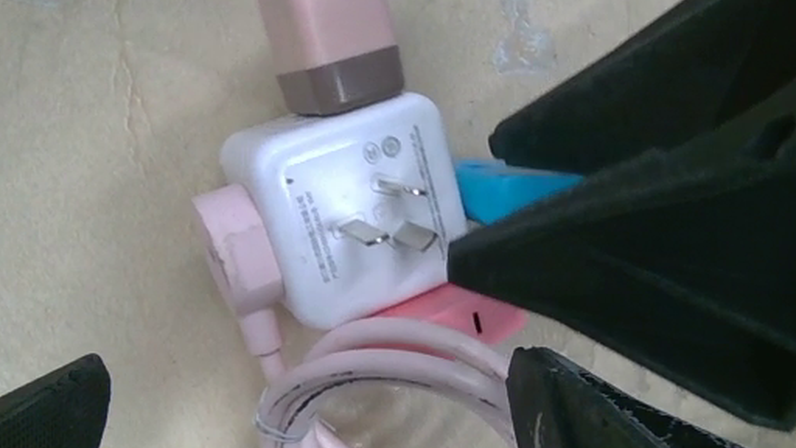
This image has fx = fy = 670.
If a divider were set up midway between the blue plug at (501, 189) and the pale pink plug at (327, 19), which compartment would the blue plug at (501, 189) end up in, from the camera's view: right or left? right
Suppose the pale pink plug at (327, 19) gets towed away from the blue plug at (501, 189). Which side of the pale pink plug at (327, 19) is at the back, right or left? right
